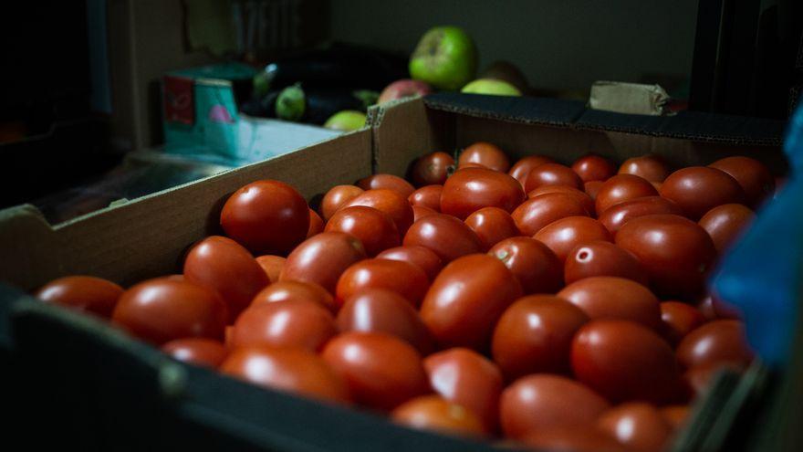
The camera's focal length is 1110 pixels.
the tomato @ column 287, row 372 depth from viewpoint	57 cm
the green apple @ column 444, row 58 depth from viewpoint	116 cm
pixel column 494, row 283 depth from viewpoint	66 cm
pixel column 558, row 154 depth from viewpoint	95 cm
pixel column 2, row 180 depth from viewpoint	105 cm
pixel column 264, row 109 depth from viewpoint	114 cm
